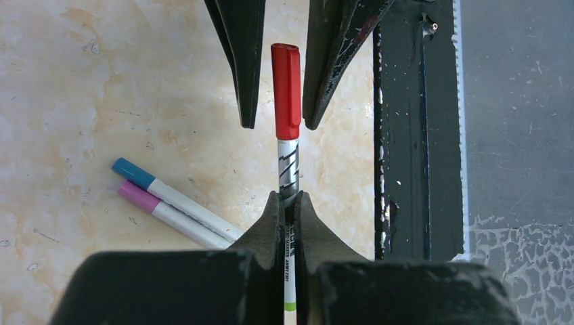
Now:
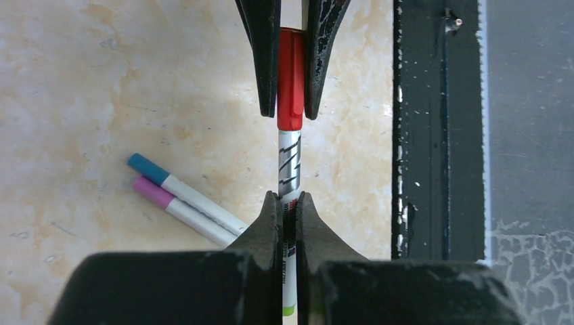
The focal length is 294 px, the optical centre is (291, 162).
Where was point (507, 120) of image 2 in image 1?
[482, 119]
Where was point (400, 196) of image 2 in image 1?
[382, 195]
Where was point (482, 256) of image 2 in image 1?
[461, 251]
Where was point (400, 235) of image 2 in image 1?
[383, 232]
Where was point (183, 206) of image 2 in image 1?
[169, 209]
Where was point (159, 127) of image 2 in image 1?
[144, 131]
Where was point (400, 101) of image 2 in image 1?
[381, 102]
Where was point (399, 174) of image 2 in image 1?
[381, 173]
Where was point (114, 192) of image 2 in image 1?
[99, 197]
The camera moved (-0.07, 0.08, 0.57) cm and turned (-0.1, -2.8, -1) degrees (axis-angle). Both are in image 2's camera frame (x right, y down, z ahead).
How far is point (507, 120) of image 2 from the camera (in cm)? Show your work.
Same point in image 1: (482, 119)
Lens distortion: small
With the camera's turn undone = (482, 119) rotated by (0.1, 2.8, 1) degrees = (504, 121)
Disparity in x = 504 − 507 = -3 px, too small to triangulate
Estimated depth ≈ 35.7 cm
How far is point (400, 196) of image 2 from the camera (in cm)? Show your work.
Same point in image 1: (382, 195)
Lens distortion: small
With the camera's turn undone = (382, 195) rotated by (0.1, 2.8, 1) degrees = (397, 197)
Disparity in x = 397 − 400 = -3 px, too small to triangulate
Estimated depth ≈ 30.6 cm
